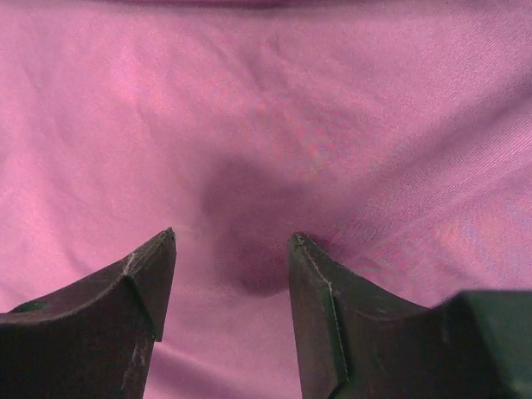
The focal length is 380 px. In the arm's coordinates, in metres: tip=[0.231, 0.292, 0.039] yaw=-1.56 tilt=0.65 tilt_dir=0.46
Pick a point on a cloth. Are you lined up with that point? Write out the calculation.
Cloth: pixel (378, 117)
Where the gripper would land if it went straight down: (246, 219)
Offset right in the image: about 0.053 m
Offset up in the image: about 0.047 m
Image right, in the arm's axes = (cos(yaw), sin(yaw)) = (cos(-1.56), sin(-1.56)) = (0.011, -1.000)
Image up, in the arm's axes = (-sin(yaw), cos(yaw)) = (1.000, 0.011)
Move = offset right * image right + offset up * image up = 0.053 * (0.011, -1.000) + 0.047 * (1.000, 0.011) = (0.048, -0.052) m
Goal = tip + move = (0.231, 0.292) + (0.048, -0.052) = (0.279, 0.240) m
Length of the move = sqrt(0.048^2 + (-0.052)^2) = 0.071 m
Lined up (within 0.02 m)? 0.071 >= 0.02, so no
